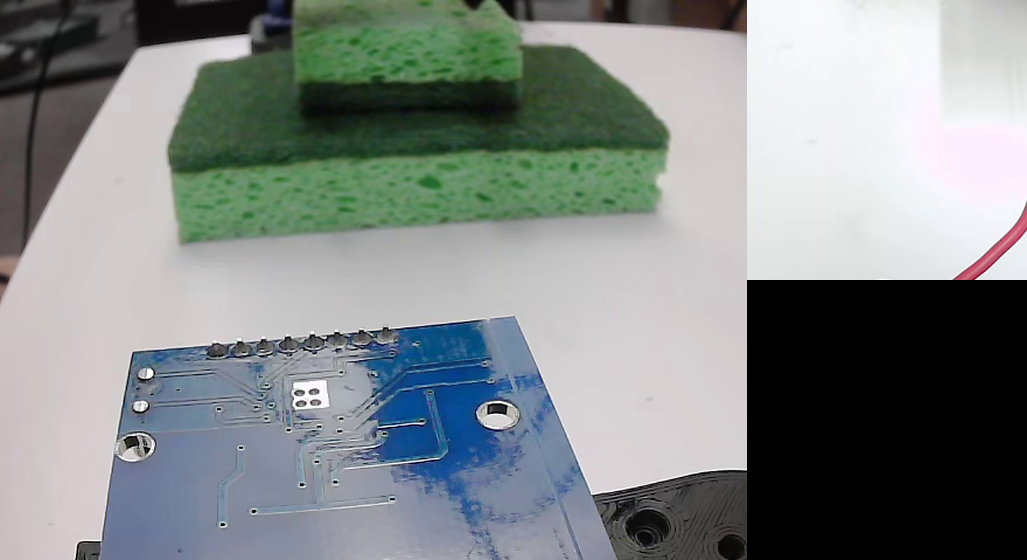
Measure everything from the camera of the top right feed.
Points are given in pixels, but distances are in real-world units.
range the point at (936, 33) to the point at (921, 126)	0.05 meters
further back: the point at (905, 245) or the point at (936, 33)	the point at (936, 33)
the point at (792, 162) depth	0.28 meters
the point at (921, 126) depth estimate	0.28 meters
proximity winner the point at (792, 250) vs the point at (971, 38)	the point at (792, 250)
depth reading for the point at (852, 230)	0.26 meters
